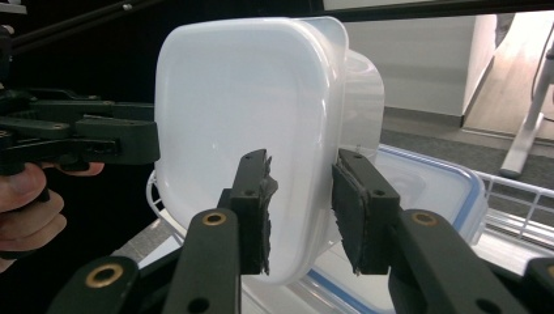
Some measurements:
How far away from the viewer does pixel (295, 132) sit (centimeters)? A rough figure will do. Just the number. 12
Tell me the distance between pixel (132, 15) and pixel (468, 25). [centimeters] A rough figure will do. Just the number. 138
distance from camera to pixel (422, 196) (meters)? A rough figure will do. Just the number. 0.18
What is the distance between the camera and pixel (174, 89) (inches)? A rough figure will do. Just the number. 7
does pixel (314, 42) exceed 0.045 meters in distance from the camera Yep.
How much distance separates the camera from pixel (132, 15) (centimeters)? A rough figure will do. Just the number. 99
